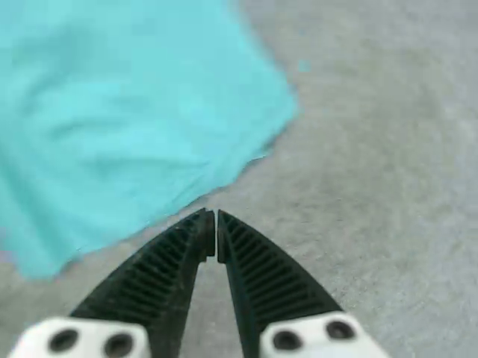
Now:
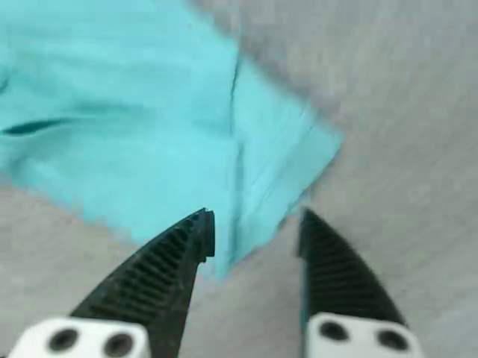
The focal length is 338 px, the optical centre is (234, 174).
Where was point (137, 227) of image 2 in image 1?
[106, 152]
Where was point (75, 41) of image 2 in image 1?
out of view
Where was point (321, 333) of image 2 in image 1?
on the gripper
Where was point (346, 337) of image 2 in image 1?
on the gripper
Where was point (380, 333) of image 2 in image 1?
on the gripper
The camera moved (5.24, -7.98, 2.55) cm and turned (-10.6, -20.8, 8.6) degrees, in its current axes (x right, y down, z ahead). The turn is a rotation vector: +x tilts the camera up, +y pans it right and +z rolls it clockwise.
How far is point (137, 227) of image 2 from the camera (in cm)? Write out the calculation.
Same point in image 1: (106, 152)
Lens distortion: small
Without the rotation = (106, 152) rotated by (10.6, 20.8, -8.6) degrees = (226, 101)
Disparity in y = 101 - 227 = -126 px
Pixels from centre = 101 - 174 = -73 px
Depth = (focal length * move down - pixels from centre * move ahead) / disparity = (338 * (-7.98) - (-73) * 2.55) / (-126) = (-2697.24 - (-186.15)) / (-126) = -2511.09 / (-126) = 19.9 cm
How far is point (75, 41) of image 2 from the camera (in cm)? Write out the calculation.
Same point in image 1: out of view, so can't triangulate
Depth ≈ 15.7 cm
